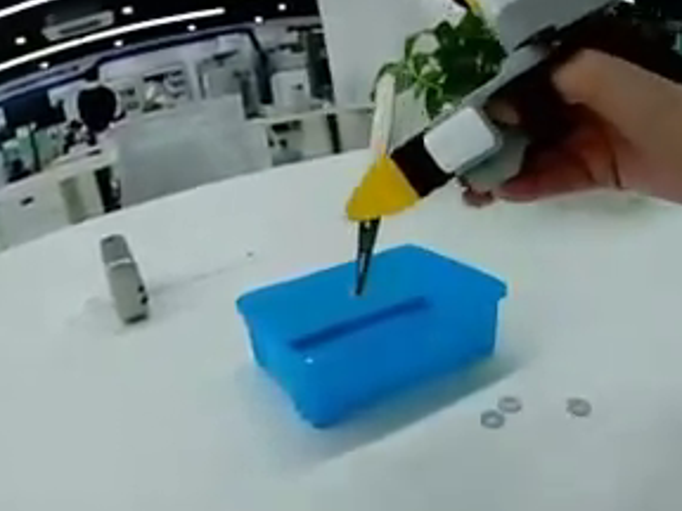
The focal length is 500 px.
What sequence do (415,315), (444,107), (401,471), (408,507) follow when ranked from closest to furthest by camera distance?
(408,507) < (401,471) < (415,315) < (444,107)

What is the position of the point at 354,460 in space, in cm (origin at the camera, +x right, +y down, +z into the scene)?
(1.0, 11.8, 27.2)

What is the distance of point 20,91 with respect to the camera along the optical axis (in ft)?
14.529

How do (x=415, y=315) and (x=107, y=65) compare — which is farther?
(x=107, y=65)

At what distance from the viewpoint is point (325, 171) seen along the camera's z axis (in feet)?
3.547

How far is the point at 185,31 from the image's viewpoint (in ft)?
16.285

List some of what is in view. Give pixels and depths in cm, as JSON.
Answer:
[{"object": "washers", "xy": [510, 408], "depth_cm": 30.1}]

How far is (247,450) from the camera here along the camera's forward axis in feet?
0.942

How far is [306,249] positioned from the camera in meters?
0.622

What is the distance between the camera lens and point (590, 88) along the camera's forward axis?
0.193 metres

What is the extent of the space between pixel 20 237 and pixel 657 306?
103.82 inches

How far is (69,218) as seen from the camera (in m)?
2.358

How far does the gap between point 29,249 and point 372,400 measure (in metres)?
0.892

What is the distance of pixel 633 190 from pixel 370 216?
0.462 ft

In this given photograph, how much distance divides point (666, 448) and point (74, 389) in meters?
0.452

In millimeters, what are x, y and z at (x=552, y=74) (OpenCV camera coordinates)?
(95, -82, 198)

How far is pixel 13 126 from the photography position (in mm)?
4443
